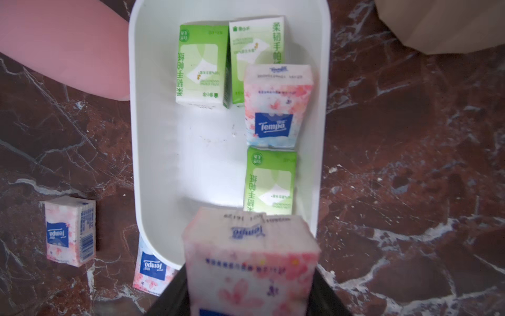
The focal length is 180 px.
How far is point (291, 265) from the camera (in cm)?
6.3
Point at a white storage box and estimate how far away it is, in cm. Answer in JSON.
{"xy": [191, 153], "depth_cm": 21.9}
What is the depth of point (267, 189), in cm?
18.4
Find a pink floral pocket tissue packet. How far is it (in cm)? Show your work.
Position in the image: (251, 262)
Edges: (185, 261), (317, 261)
Apparent size = 317 - 185 = 132 px
True size ≈ 4.8 cm
Depth = focal length * true size / apparent size = 180 * 4.8 / 132 = 6.5 cm
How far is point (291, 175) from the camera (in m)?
0.180
